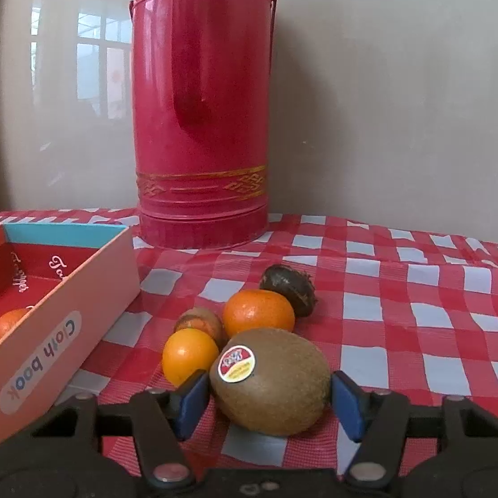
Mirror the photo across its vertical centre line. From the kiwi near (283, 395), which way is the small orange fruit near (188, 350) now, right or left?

right

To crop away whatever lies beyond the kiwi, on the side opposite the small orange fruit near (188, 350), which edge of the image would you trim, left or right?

right

